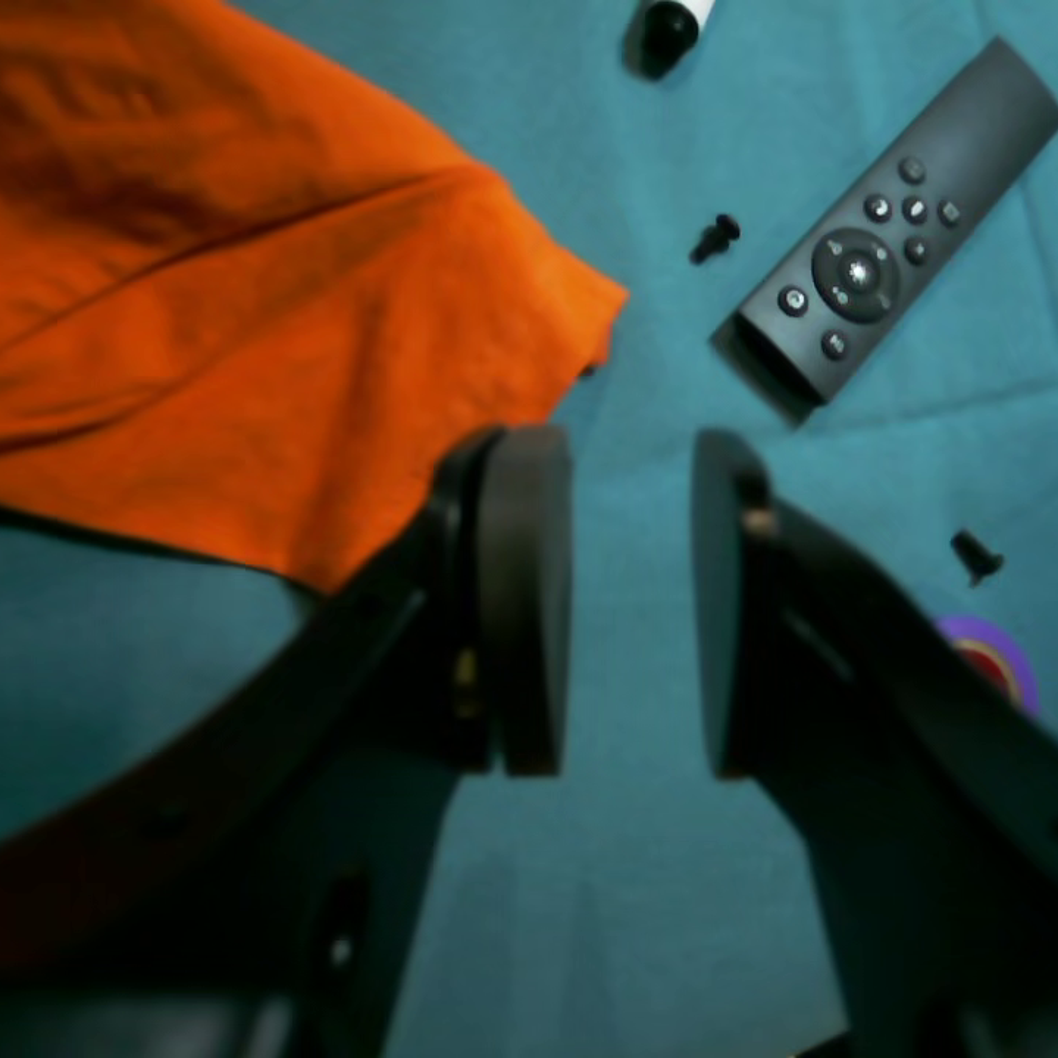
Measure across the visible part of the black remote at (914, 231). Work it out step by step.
Actual size ≈ 3.8 cm
Endpoints: (858, 180), (947, 260)
Apparent size = √((947 - 858)² + (260 - 180)²) = 120 px
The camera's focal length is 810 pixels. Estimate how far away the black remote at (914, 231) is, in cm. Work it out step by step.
Distance = focal length × actual size / apparent size = 810 × 3.8 / 120 = 25.6 cm
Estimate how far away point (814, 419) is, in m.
0.25
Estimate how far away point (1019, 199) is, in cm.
28.3
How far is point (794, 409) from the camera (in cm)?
24.5
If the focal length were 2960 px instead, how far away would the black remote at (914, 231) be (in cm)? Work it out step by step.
Distance = focal length × actual size / apparent size = 2960 × 3.8 / 120 = 93.7 cm
